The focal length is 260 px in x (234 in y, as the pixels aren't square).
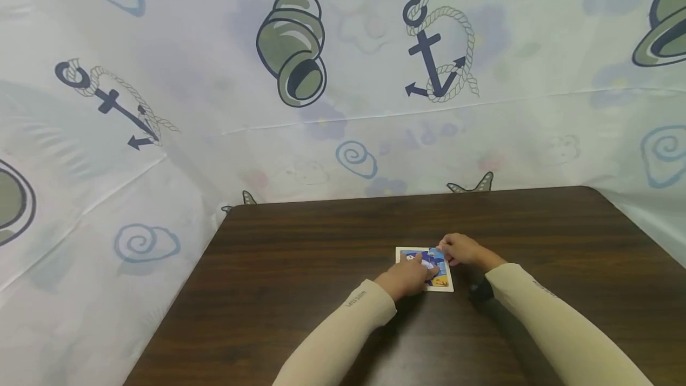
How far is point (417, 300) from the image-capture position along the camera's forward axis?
498 millimetres

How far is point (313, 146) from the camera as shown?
654 mm

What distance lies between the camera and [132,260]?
516 mm

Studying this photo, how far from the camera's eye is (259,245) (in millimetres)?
657

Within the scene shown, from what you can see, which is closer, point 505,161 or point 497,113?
point 497,113

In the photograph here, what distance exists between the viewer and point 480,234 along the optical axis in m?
0.595

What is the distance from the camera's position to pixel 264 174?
2.405 ft

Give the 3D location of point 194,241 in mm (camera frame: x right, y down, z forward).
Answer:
(-365, 132, 652)

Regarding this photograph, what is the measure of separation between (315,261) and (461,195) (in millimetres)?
459

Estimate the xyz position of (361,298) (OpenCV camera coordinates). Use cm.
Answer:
(2.6, 16.6, 36.5)

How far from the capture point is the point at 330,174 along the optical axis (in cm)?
70.9

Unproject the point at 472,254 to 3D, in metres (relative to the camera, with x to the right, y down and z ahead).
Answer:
(0.227, 0.120, 0.448)

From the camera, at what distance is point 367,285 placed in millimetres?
393

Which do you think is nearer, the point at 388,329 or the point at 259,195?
the point at 388,329

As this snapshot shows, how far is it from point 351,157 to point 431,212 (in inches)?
10.48

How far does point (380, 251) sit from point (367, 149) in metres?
0.271

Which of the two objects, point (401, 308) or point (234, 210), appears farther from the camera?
point (234, 210)

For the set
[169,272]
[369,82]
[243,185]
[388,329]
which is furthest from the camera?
[243,185]

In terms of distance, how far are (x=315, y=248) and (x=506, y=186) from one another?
0.545 meters

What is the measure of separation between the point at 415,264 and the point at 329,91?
0.419m

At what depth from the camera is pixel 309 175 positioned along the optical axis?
72.1 centimetres

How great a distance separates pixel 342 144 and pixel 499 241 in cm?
43.7

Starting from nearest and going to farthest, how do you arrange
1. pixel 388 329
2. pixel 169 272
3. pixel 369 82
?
pixel 388 329
pixel 369 82
pixel 169 272
